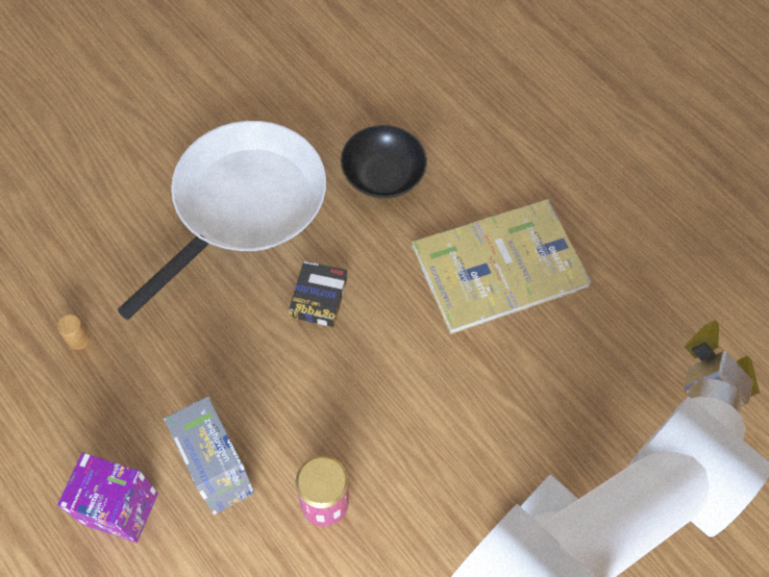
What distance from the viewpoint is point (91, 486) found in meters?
1.116

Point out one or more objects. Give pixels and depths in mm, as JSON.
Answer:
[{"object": "pan", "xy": [240, 194], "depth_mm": 1444}, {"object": "box", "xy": [209, 455], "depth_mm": 1104}]

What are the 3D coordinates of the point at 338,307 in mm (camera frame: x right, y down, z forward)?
(-69, 28, 1355)

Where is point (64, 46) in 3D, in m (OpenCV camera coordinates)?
(-0.558, -0.422, 1.572)

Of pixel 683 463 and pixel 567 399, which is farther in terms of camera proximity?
pixel 567 399

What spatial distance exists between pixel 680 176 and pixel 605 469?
0.525m

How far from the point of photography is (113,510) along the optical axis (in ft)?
3.622

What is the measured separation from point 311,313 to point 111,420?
0.322 meters

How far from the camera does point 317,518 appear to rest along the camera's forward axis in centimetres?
117.4

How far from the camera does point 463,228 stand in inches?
55.60

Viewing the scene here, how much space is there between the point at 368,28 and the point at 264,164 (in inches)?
13.46

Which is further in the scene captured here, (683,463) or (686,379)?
(686,379)

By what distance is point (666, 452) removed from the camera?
3.117ft

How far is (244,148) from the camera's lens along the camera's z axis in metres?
1.481

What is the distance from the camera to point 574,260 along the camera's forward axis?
139.3 centimetres

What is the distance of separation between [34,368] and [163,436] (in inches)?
8.71

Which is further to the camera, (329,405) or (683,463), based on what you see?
(329,405)

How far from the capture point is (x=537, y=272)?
4.532ft
